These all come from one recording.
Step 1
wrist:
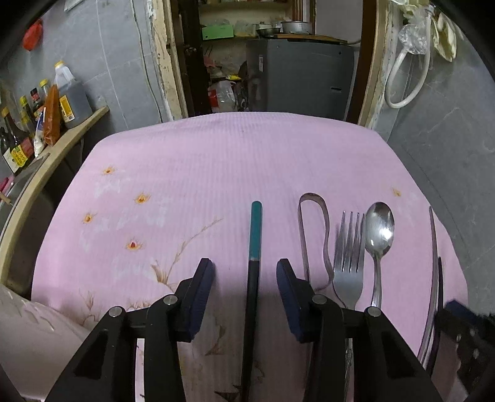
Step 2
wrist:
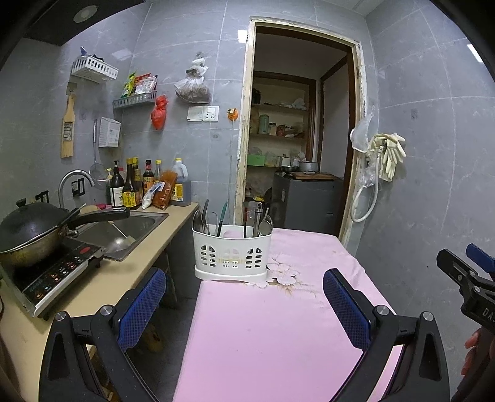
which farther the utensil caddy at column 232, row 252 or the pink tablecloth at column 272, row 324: The utensil caddy
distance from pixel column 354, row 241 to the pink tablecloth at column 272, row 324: 105.2cm
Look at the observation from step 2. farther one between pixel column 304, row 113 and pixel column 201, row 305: Pixel column 304, row 113
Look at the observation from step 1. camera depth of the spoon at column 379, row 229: 12.3cm
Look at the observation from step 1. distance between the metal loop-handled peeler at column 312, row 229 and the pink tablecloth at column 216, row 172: 9.9cm
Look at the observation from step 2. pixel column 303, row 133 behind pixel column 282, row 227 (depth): 62.0cm
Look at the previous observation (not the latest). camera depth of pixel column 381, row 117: 51.6cm
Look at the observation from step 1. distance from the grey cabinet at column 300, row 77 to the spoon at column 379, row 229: 91.8cm
